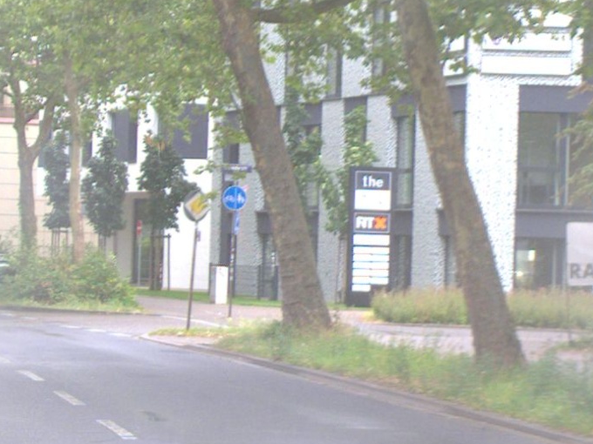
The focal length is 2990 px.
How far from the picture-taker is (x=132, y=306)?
75104 millimetres

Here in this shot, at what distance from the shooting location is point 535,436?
2554 centimetres

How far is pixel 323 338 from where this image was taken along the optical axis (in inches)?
1856

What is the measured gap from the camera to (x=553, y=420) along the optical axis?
27121 millimetres
